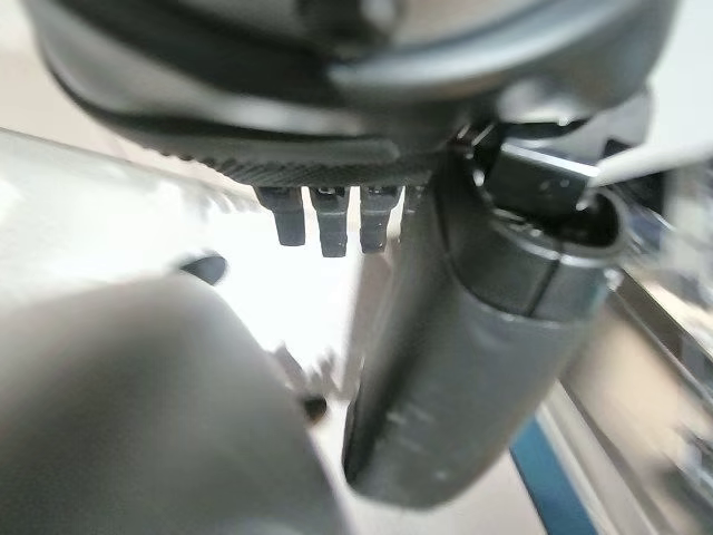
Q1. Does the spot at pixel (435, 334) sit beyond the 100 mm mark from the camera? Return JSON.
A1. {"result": false}

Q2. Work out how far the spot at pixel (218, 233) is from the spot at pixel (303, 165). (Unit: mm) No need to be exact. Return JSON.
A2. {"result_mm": 648}

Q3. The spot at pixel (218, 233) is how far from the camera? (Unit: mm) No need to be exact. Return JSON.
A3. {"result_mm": 649}

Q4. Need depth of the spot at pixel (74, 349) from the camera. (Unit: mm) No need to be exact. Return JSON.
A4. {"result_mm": 120}

